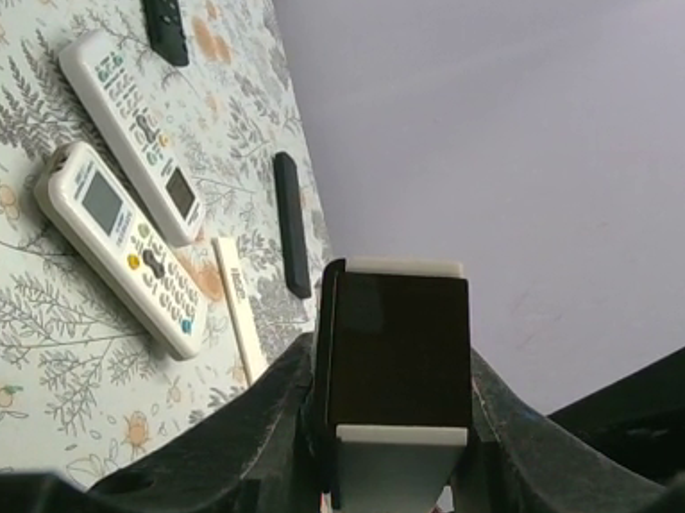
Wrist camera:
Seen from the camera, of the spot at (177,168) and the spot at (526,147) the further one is the spot at (526,147).
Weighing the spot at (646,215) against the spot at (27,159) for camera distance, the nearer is the spot at (27,159).
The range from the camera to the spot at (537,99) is 83 centimeters.
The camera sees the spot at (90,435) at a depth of 34 centimeters.
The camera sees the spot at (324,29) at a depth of 92 centimeters.
